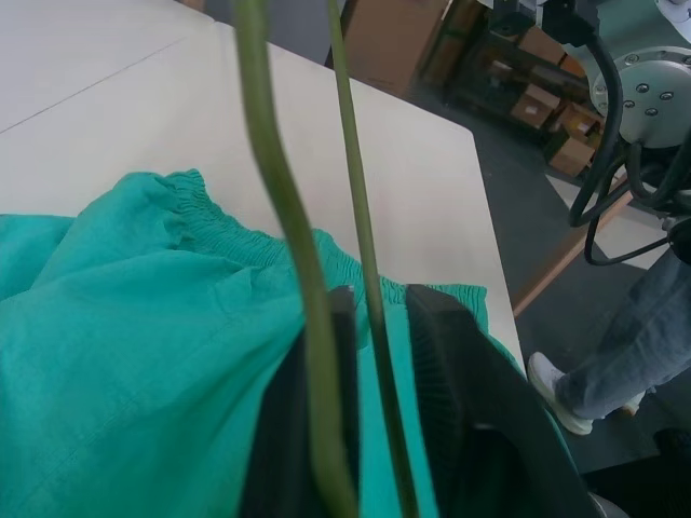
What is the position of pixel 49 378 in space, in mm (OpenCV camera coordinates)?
(-96, 38, 136)

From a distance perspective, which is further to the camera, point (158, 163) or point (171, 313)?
point (158, 163)

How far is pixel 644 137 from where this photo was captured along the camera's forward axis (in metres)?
0.240

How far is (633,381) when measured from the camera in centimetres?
109.0

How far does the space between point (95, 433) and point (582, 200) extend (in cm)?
25.3

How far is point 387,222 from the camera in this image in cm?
36.7

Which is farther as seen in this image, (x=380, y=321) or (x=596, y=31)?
(x=596, y=31)

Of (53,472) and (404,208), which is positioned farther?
(404,208)

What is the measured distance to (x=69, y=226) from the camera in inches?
8.43

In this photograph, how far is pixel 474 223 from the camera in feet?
1.390

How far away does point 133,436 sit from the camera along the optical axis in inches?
5.45

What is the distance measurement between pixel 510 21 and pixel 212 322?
18.5 cm

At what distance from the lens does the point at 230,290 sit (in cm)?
21.0

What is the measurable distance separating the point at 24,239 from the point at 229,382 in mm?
126

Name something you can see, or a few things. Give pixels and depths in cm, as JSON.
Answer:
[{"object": "shorts", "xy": [130, 325], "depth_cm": 16.2}]

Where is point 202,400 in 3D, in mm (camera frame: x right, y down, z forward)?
(-54, 52, 158)

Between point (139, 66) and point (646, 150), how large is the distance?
1.427ft

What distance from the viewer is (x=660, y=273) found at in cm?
100.5
